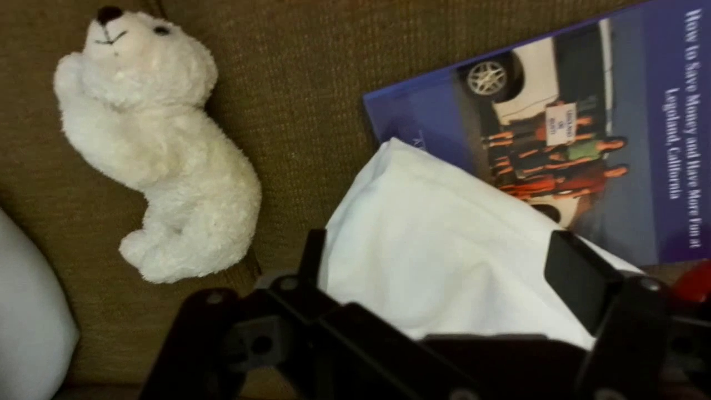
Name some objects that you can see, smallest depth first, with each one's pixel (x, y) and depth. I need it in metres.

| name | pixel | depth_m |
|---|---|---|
| purple book | [600, 125] | 0.225 |
| white teddy bear | [131, 103] | 0.240 |
| white pillow | [39, 333] | 0.368 |

